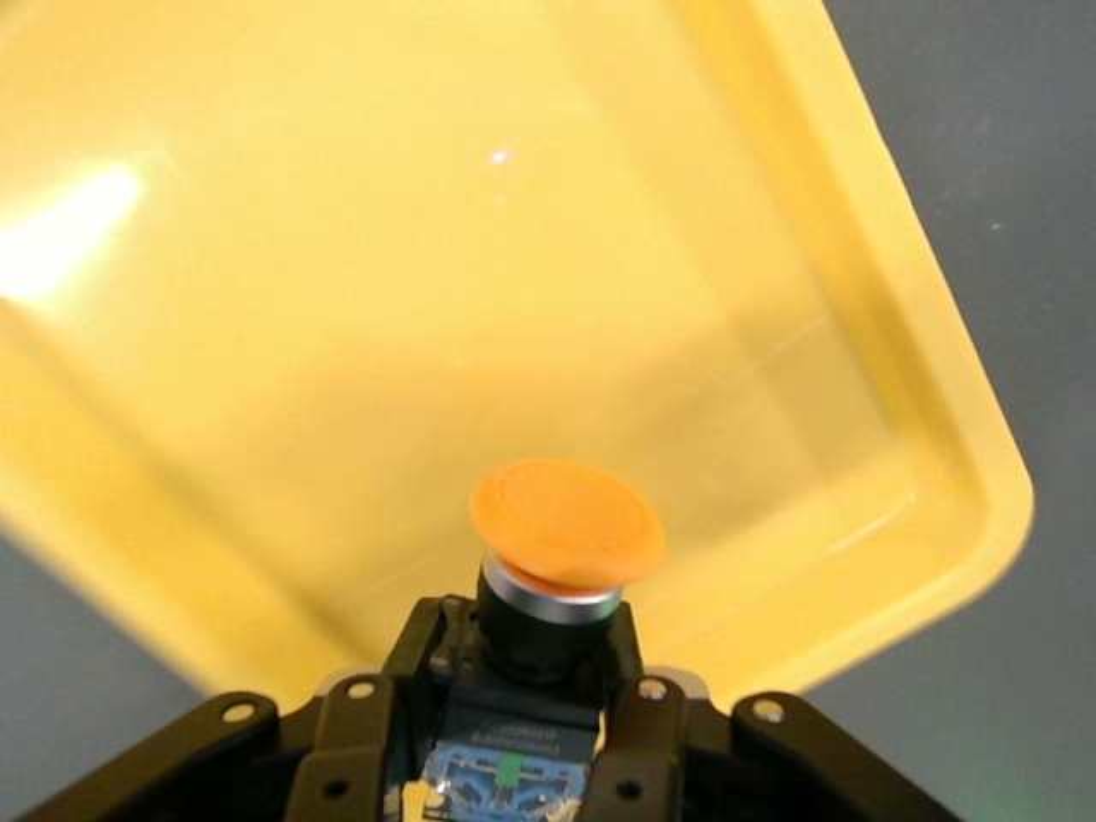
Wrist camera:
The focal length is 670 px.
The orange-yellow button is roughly 4 centimetres across.
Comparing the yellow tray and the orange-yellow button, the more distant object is the yellow tray.
